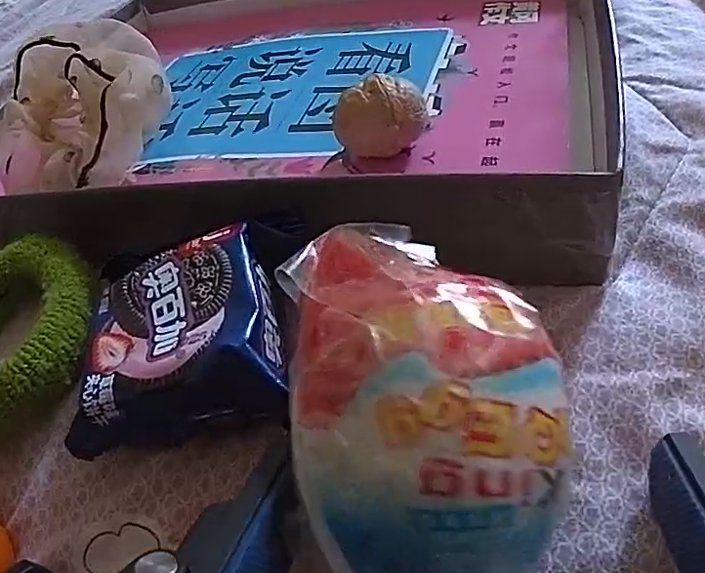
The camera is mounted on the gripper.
So how far is the blue toy egg at x=434, y=445 from pixel x=624, y=299 (cm)?
Answer:
9.2cm
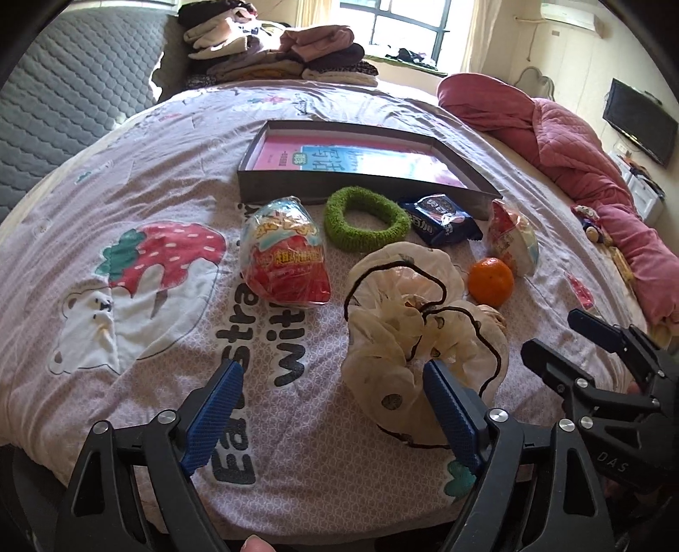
So how far is the drawstring bag at x=407, y=323 from pixel x=375, y=150 (cm)?
Answer:
34.3cm
